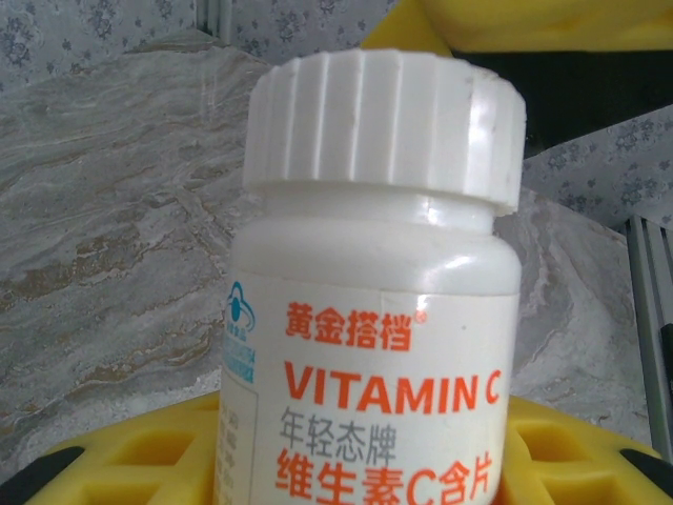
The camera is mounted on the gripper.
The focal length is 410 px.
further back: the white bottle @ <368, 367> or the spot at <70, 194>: spot at <70, 194>
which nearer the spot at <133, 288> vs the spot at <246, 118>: spot at <133, 288>
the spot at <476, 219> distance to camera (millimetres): 51
